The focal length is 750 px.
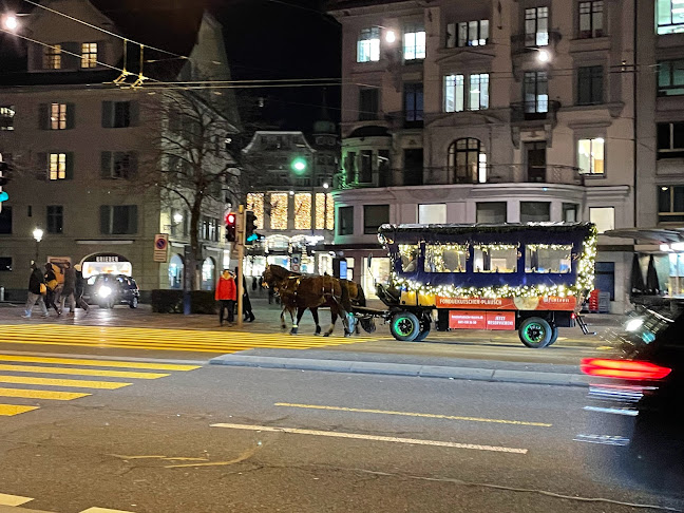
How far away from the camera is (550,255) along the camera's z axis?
18922 mm

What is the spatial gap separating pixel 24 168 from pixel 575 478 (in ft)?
144

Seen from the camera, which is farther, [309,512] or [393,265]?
[393,265]

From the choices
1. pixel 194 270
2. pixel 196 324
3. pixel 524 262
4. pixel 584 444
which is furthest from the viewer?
pixel 194 270

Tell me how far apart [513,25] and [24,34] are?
102ft

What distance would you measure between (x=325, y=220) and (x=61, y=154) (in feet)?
113

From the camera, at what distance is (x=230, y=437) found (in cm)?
818

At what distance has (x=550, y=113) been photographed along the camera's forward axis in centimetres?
4128

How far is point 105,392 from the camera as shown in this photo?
36.3 feet

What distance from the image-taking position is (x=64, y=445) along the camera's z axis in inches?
305

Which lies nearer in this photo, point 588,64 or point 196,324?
point 196,324

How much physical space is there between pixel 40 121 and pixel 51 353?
36.6m

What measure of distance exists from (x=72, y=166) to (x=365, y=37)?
20.2 meters

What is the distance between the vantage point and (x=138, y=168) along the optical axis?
43.7 m

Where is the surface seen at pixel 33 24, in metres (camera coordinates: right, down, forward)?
(-20.05, -15.04, 48.88)

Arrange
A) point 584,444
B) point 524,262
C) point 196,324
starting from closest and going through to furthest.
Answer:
point 584,444, point 524,262, point 196,324

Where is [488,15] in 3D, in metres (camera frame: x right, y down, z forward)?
(8.27, -13.65, 42.59)

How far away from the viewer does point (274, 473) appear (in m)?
6.81

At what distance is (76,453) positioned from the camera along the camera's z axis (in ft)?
24.5

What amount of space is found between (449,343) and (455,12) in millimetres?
28542

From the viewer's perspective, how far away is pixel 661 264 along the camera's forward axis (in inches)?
1565

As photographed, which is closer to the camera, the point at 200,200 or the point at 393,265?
the point at 393,265

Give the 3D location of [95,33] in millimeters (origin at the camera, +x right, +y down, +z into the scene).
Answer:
(-15685, -14207, 47906)
